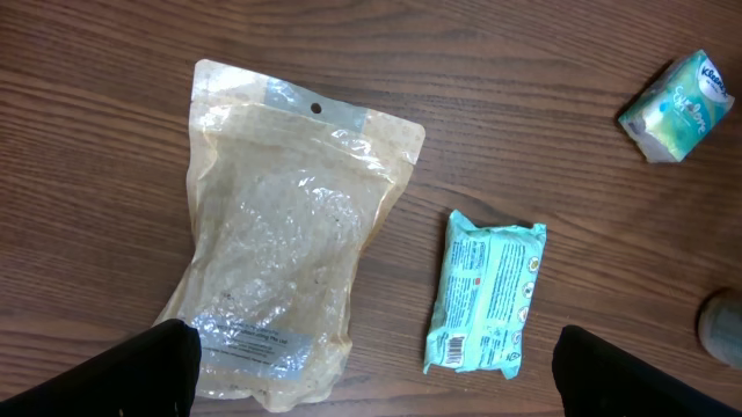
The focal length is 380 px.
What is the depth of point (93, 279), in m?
0.267
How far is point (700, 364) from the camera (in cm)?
33.9
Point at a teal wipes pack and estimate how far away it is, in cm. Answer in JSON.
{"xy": [482, 294], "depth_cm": 28.1}
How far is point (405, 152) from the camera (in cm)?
26.4
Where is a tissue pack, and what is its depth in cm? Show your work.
Pixel: (677, 104)
Endpoints: (653, 82), (704, 136)
Span in the image = sqrt((704 - 653)^2 + (136 - 82)^2) = 74 px
True span ≈ 5.6 cm
Distance = focal length * true span / span in the image = 380 * 5.6 / 74 = 28.8 cm
